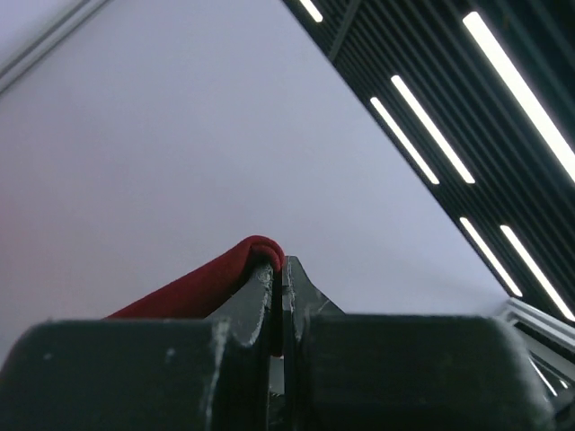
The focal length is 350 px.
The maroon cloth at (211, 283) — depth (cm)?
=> 14.5 cm
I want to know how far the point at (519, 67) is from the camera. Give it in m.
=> 1.514 m
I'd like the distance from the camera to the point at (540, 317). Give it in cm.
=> 65.2 cm
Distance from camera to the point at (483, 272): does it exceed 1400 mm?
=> no
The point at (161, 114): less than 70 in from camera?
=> yes
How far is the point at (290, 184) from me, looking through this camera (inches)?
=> 27.3 in
